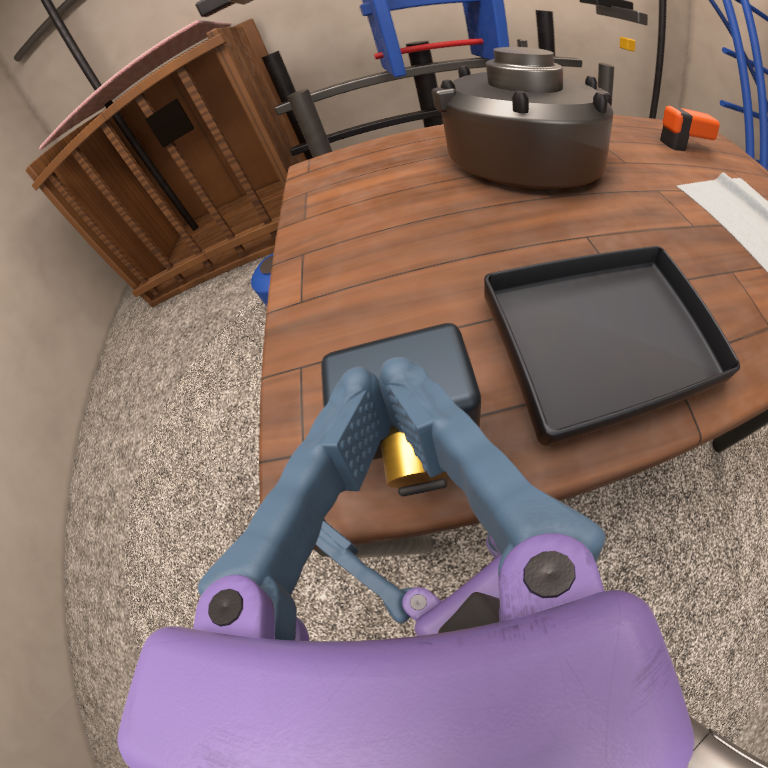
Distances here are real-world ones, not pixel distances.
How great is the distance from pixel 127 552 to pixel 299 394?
154.5 centimetres

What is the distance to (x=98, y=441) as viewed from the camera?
4.834 feet

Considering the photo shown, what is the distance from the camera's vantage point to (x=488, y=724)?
0.076 ft

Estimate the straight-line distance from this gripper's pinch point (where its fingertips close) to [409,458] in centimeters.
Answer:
5.8

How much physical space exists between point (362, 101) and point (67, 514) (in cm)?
325.7

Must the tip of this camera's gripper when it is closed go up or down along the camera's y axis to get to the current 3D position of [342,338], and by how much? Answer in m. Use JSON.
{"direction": "up", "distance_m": 0.048}

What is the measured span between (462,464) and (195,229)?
2.823m

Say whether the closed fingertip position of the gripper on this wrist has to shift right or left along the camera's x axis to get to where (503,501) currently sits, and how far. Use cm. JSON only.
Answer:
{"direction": "right", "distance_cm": 2.5}

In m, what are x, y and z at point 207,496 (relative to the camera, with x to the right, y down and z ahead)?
(-0.687, 0.438, 1.159)

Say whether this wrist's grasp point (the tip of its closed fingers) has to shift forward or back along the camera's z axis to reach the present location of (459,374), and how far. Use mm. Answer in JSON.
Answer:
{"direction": "forward", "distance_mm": 46}

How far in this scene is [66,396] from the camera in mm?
1510

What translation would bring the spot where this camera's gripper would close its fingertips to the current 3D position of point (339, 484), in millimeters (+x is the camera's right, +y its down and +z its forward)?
(-15, 29, -31)

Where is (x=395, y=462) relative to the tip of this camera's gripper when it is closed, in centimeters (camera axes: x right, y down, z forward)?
(0.6, 3.9, 4.6)

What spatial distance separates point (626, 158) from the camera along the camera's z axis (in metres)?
0.397

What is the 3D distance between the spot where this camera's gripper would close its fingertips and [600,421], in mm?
172

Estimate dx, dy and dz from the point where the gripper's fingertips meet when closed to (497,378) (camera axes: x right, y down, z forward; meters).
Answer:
(0.095, -0.008, 0.142)

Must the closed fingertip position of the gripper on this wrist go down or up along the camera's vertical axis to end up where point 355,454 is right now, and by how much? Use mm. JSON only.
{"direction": "down", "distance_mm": 19}

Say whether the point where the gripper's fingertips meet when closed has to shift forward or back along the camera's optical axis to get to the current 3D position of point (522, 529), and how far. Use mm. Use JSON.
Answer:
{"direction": "back", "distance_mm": 76}

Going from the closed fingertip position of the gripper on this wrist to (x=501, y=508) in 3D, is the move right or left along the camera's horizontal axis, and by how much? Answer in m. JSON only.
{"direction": "right", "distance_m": 0.024}

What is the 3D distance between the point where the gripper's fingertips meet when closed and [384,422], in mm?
13
